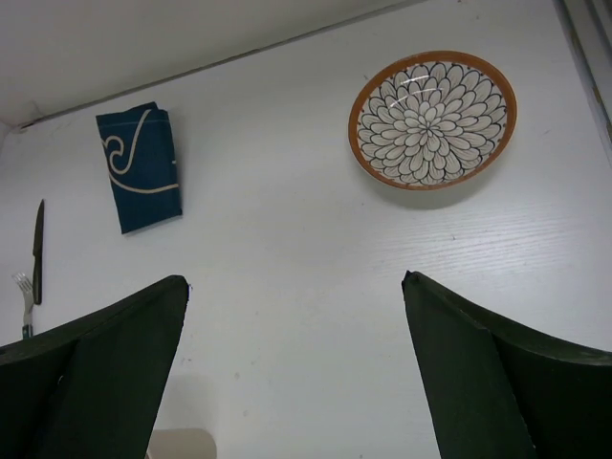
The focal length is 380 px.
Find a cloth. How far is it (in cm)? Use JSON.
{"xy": [137, 134], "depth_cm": 57.2}
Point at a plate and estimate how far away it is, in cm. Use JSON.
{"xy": [432, 120], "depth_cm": 50.1}
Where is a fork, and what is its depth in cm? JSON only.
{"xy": [20, 277], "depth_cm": 68.7}
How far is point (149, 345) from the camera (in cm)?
11.3
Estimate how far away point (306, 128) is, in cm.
57.7
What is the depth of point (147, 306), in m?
0.11
